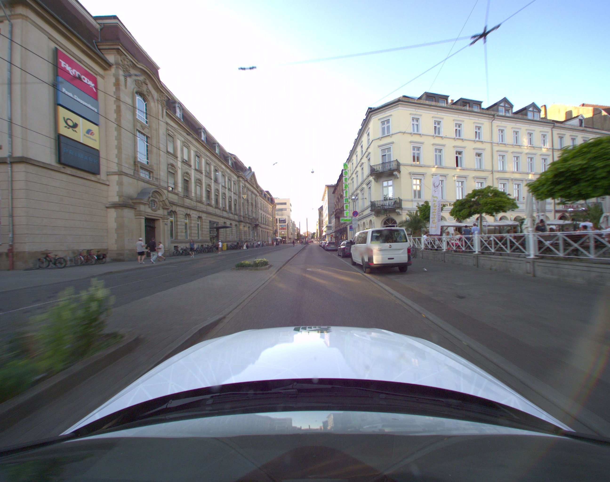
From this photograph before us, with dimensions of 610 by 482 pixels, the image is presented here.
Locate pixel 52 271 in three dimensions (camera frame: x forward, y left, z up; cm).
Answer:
(1216, 1370, -168)

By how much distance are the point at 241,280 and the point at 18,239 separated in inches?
655

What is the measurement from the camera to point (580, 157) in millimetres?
6128

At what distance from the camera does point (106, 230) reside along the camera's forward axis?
1965 cm

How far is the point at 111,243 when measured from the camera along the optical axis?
19723 mm

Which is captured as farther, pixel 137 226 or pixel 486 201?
pixel 137 226

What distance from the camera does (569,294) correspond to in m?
5.20

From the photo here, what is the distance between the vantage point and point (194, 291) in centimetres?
666

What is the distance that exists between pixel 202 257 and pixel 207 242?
15736mm

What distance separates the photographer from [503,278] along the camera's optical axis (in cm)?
723

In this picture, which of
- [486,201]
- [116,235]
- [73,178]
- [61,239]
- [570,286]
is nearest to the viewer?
[570,286]

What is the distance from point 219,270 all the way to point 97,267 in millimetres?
8343

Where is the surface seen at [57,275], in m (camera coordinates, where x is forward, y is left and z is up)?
(10.83, 11.97, -1.68)

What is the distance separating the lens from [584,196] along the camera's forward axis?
21.1 ft

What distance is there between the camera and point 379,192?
25395 millimetres

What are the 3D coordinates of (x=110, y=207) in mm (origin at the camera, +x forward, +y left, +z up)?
(19720, 17137, 2758)

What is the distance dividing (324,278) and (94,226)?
67.8 ft

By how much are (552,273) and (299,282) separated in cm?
775

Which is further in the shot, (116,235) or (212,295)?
(116,235)

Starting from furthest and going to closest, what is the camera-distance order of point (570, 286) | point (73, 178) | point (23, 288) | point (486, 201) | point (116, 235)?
point (116, 235)
point (73, 178)
point (486, 201)
point (23, 288)
point (570, 286)

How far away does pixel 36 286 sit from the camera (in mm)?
8302

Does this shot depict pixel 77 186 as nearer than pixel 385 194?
Yes

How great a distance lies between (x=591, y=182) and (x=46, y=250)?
26627mm
